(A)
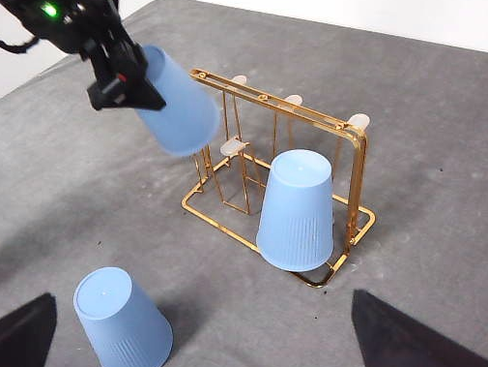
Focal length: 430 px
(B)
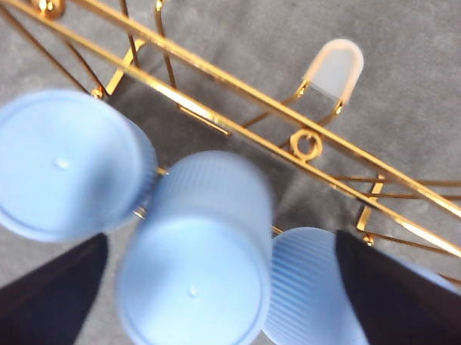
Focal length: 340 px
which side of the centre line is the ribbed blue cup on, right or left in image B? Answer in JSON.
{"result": "left"}
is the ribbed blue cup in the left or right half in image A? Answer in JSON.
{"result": "left"}
